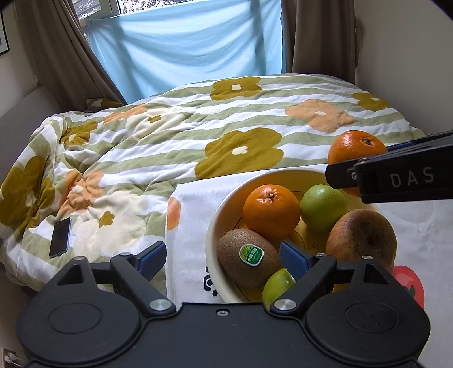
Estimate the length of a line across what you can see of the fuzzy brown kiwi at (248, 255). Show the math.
True span ≈ 4.7 cm
Opposite edges: (228, 275), (265, 239)
Span in the image = √((265 − 228)² + (275 − 239)²) = 52 px
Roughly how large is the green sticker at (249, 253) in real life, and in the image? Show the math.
True span ≈ 2.2 cm
Opposite edges: (239, 249), (261, 259)
Span in the image = √((261 − 239)² + (259 − 249)²) = 24 px
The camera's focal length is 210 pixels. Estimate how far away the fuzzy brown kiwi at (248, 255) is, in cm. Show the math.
Depth = focal length × true span ÷ span in the image = 210 × 4.7 ÷ 52 = 19.0 cm
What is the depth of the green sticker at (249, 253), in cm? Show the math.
Depth = focal length × true span ÷ span in the image = 210 × 2.2 ÷ 24 = 19.3 cm
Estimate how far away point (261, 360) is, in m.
0.04
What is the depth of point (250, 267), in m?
0.17
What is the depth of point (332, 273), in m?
0.09
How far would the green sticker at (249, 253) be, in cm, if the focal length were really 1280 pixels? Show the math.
Depth = focal length × true span ÷ span in the image = 1280 × 2.2 ÷ 24 = 117.3 cm
